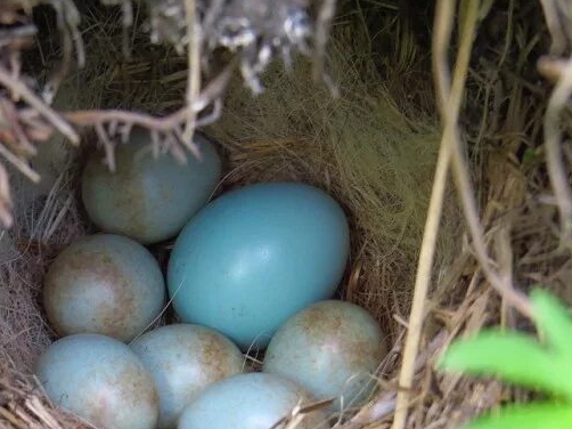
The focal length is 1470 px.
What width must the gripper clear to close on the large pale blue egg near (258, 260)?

0.7 inches

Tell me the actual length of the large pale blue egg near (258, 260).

1.0 inches

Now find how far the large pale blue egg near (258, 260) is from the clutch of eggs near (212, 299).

0.3 inches

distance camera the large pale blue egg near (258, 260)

7.7 inches

